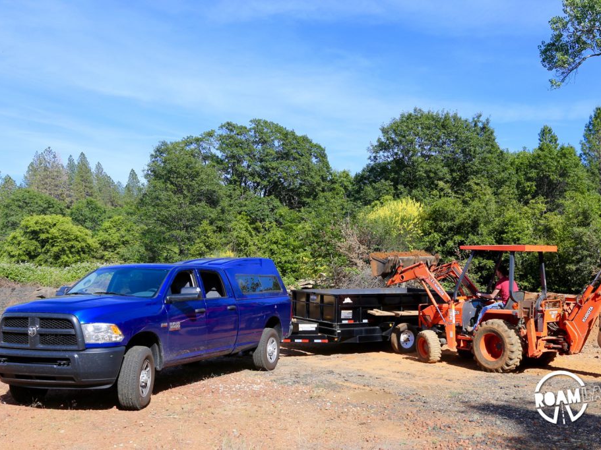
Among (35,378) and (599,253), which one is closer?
(35,378)

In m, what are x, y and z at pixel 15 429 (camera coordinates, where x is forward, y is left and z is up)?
(6.85, 3.25, -2.34)

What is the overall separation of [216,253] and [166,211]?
7.77 meters

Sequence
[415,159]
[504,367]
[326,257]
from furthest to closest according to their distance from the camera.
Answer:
1. [415,159]
2. [326,257]
3. [504,367]

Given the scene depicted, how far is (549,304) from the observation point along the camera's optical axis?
11751 millimetres

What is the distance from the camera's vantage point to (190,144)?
56.3m

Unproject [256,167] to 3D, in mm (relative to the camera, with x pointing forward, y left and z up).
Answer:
(54081, 4015, 5284)

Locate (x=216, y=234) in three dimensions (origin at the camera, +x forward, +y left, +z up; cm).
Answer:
(4429, 628, -69)

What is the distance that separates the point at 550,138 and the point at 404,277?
55.8 meters

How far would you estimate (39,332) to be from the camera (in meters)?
7.67

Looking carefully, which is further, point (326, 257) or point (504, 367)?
point (326, 257)

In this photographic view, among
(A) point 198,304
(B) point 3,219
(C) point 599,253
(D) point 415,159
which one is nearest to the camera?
(A) point 198,304

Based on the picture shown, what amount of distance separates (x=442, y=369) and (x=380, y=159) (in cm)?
3831

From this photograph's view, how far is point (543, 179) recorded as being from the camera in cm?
5060

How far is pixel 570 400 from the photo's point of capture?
28.5 ft

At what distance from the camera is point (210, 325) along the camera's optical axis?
375 inches

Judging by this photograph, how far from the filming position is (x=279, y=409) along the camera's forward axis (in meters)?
8.10

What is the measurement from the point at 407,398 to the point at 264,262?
14.0 ft

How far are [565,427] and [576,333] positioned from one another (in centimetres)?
452

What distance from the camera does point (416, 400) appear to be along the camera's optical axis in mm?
8906

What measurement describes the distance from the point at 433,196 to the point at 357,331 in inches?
1020

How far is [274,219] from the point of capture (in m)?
50.6

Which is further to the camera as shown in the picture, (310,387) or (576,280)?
(576,280)
